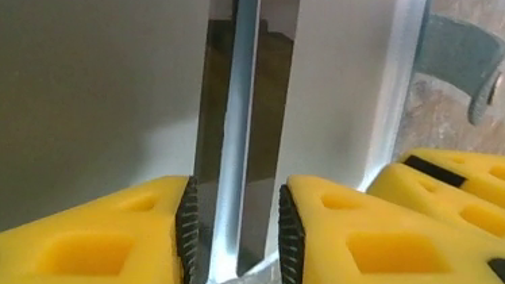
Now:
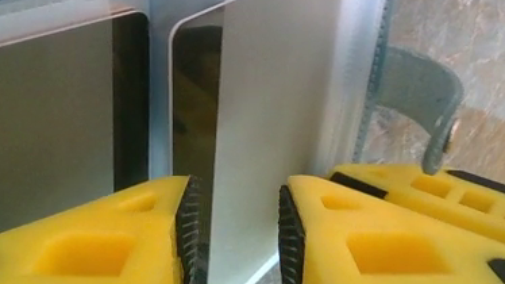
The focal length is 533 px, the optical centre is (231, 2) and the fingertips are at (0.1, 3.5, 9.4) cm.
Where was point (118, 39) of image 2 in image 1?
out of view
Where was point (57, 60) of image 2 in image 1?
out of view
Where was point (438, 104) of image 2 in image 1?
[479, 66]
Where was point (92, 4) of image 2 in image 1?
out of view
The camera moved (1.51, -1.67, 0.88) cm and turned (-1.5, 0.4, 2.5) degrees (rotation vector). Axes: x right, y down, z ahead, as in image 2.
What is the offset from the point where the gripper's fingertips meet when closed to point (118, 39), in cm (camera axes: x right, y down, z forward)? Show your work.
Match in image 1: out of view, so can't triangulate
Depth ≈ 8.7 cm
Right of the camera = (x - centre x) · depth / focal length = (118 - 231) · 8.7 / 533 = -1.8 cm
Down from the camera = (y - centre y) · depth / focal length = (39 - 2) · 8.7 / 533 = 0.6 cm
From the fingertips = (right, down, depth) - fingertips = (-1.8, 0.6, 8.7) - (0.1, 3.5, 9.4) = (-1.9, -2.9, -0.7) cm
Would closing now pinch that exact spot? no
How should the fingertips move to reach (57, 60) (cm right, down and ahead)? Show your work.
Match in image 1: out of view, so can't triangulate
Depth ≈ 8.0 cm
Right of the camera = (x - centre x) · depth / focal length = (57 - 231) · 8.0 / 533 = -2.6 cm
Down from the camera = (y - centre y) · depth / focal length = (60 - 2) · 8.0 / 533 = 0.9 cm
From the fingertips = (right, down, depth) - fingertips = (-2.6, 0.9, 8.0) - (0.1, 3.5, 9.4) = (-2.7, -2.6, -1.4) cm
Would closing now pinch that exact spot? no
